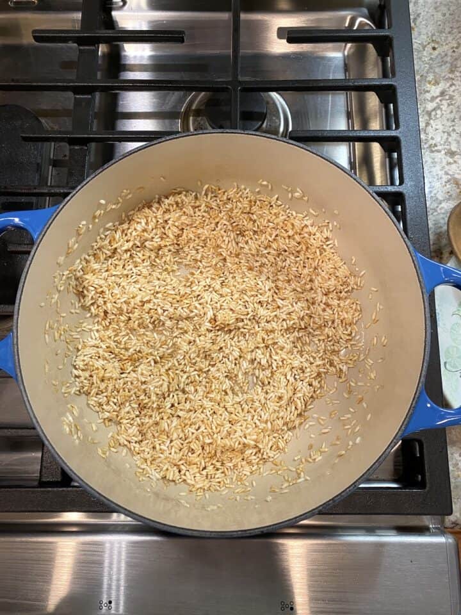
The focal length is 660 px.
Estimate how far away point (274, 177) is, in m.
0.531
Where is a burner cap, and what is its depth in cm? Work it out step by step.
Position in the image: (246, 110)
Edge pixels: (204, 109), (266, 111)
Apparent span = sqrt((266 - 204)^2 + (111 - 109)^2) = 62 px
Actual span: about 5.5 cm
Depth = focal length * actual span / apparent span = 660 * 5.5 / 62 = 58.5 cm
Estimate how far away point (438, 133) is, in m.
0.602
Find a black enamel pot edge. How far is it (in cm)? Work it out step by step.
Position in the image: (285, 521)
Edge pixels: (35, 425), (426, 293)
Apparent span = sqrt((426 - 35)^2 + (425 - 293)^2) = 413 px
Actual span: about 27.3 cm
Depth = focal length * actual span / apparent span = 660 * 27.3 / 413 = 43.6 cm
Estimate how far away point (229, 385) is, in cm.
52.7
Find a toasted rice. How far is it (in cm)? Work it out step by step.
Position in the image: (212, 332)
Edge pixels: (143, 475), (274, 198)
Apparent span = sqrt((274 - 143)^2 + (475 - 198)^2) = 306 px
Actual span: about 24.6 cm
Depth = focal length * actual span / apparent span = 660 * 24.6 / 306 = 53.1 cm
